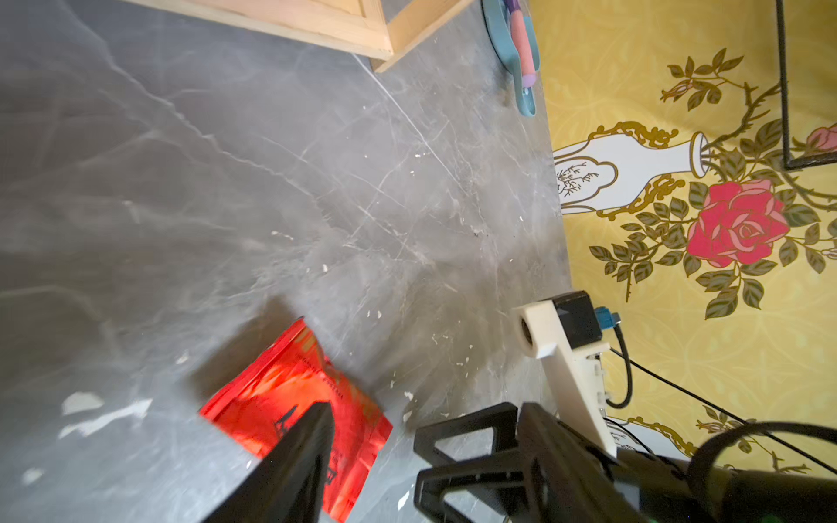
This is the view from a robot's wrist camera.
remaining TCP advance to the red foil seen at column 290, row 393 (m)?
around 0.041 m
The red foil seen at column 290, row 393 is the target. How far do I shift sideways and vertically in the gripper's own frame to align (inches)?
left: 2.6 in, down: 1.6 in
